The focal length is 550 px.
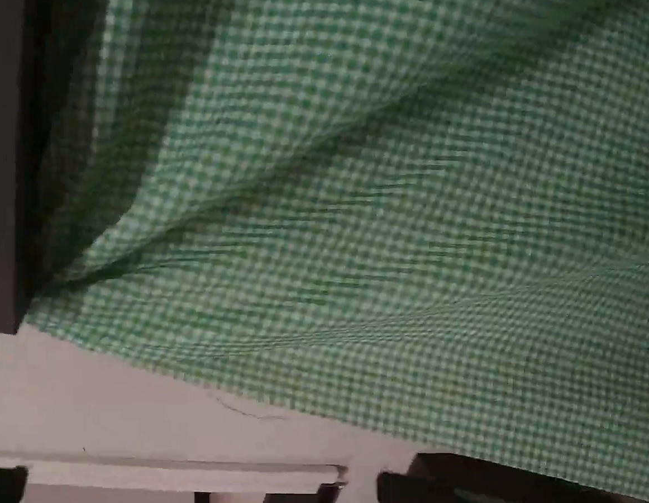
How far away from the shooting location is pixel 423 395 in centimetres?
31.8

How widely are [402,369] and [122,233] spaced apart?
17.7 cm

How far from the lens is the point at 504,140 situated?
288 millimetres

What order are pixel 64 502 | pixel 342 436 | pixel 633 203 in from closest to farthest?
pixel 633 203
pixel 342 436
pixel 64 502

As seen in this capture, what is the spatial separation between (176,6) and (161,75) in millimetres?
28

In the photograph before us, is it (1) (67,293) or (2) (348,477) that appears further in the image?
(2) (348,477)

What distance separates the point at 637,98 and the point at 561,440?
186mm

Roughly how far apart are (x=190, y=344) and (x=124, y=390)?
451 mm

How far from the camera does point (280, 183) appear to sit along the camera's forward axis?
0.265 m

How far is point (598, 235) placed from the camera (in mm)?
299

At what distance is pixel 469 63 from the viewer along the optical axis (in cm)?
27.3

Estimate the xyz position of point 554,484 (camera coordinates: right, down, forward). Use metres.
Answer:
(0.385, 0.369, 0.884)

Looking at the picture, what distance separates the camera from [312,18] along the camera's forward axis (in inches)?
9.39

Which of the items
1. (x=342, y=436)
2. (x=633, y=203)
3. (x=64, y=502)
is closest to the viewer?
(x=633, y=203)

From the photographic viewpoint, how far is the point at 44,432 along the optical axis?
2.127 feet

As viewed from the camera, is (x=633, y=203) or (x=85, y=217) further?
(x=633, y=203)

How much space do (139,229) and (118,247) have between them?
1.4 cm

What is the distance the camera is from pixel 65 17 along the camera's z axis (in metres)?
0.209

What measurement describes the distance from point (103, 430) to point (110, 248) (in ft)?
1.749

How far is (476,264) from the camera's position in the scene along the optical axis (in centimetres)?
29.2

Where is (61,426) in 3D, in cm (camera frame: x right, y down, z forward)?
(-34.4, 22.9, 65.4)

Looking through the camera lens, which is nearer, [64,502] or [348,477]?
[348,477]

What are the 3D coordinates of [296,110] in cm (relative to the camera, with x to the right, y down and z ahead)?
(-1.0, -6.0, 24.0)
